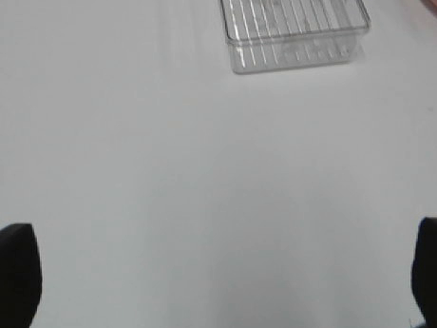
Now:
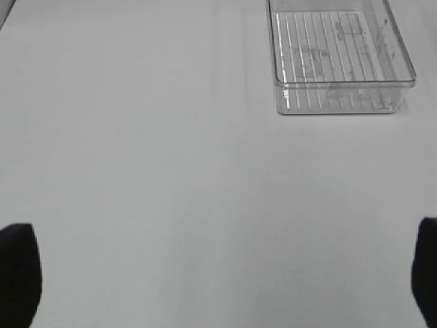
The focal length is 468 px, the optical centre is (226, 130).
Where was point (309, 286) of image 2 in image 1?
[279, 249]
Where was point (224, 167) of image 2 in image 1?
[183, 137]
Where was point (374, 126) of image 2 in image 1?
[332, 77]
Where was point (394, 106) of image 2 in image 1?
[350, 53]
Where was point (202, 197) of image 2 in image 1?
[163, 171]
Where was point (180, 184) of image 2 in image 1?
[139, 160]
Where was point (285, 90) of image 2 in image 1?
[238, 48]
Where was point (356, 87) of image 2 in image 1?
[311, 39]
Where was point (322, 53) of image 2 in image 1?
[273, 3]
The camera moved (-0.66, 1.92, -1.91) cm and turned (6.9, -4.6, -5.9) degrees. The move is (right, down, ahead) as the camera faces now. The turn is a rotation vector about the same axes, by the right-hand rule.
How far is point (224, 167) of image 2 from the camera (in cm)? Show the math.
In image 1: (183, 137)
Lens distortion: small
With the camera's turn undone = (183, 137) rotated by (-6.9, 4.6, 5.9) degrees = (217, 191)
Shift in y = 191 − 167 = 24 px
Pixels from centre = 191 − 130 = 61 px
Depth = (focal length × move down − pixels from centre × move ahead) / shift = (468 × 1.92 − 61 × (-1.91)) / 24 = (898.56 − (-116.51)) / 24 = 1015.07 / 24 = 42.3 cm
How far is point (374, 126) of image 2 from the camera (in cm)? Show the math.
In image 1: (332, 77)
Lens distortion: small
With the camera's turn undone = (332, 77) rotated by (-6.9, 4.6, 5.9) degrees = (374, 146)
Shift in y = 146 − 126 = 20 px
Pixels from centre = 146 − 130 = 16 px
Depth = (focal length × move down − pixels from centre × move ahead) / shift = (468 × 1.92 − 16 × (-1.91)) / 20 = (898.56 − (-30.56)) / 20 = 929.12 / 20 = 46.5 cm
